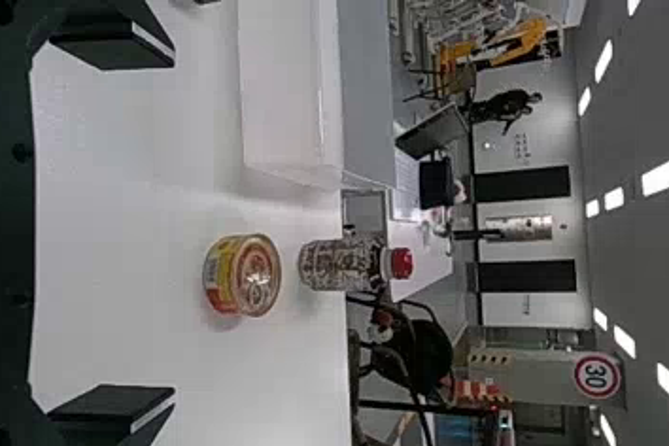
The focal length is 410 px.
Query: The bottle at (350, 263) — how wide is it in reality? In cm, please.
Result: 7 cm
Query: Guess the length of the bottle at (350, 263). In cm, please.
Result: 14 cm
